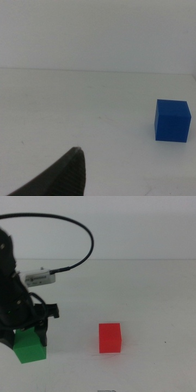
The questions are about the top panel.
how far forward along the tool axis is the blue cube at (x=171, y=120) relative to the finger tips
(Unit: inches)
Only counting the approach direction, the blue cube at (x=171, y=120) is forward of the fingertip plane by 9.3 inches.
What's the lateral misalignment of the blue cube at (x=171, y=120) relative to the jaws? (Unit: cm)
The side-to-side move that centers the gripper on the blue cube at (x=171, y=120) is 4.9 centimetres right.
